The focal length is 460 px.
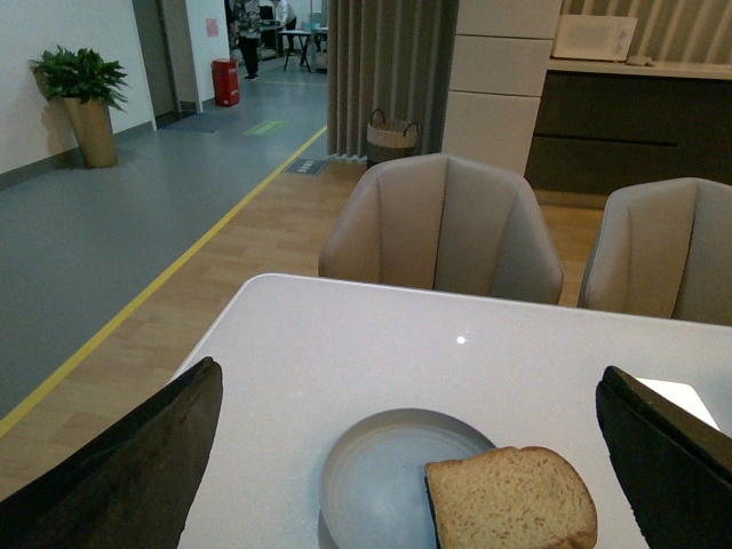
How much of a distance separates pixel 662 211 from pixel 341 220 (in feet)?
1.997

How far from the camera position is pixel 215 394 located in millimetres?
96

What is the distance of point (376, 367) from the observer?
0.642 meters

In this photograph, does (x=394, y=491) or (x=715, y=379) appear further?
(x=715, y=379)

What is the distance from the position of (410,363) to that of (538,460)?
244 millimetres

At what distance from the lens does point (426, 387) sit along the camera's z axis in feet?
1.987

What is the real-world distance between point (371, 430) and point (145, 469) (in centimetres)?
47.0

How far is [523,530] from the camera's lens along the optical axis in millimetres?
383

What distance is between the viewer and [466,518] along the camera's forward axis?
404 mm

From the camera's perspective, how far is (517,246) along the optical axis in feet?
2.895

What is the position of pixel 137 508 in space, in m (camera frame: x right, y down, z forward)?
(-0.036, 0.035, 0.070)

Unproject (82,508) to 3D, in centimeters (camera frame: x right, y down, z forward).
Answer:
(-3.8, 3.0, 6.0)

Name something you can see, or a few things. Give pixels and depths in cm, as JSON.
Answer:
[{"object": "plate", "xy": [372, 474], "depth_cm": 48.0}]

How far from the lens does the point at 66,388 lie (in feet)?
5.087

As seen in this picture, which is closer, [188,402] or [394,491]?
[188,402]

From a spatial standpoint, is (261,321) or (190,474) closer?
(190,474)

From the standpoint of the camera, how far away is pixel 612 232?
84.8 centimetres

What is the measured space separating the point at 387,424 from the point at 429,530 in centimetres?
12.6
